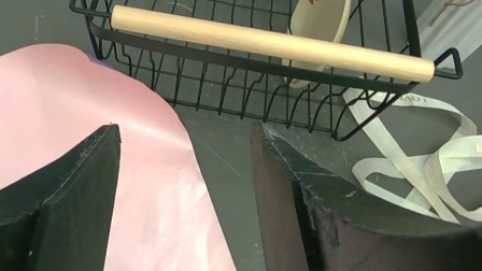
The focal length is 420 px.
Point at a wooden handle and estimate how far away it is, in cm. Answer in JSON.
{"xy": [150, 23], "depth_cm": 32.0}
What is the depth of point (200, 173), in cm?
46.3
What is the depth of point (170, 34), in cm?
32.3
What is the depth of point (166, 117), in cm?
47.4
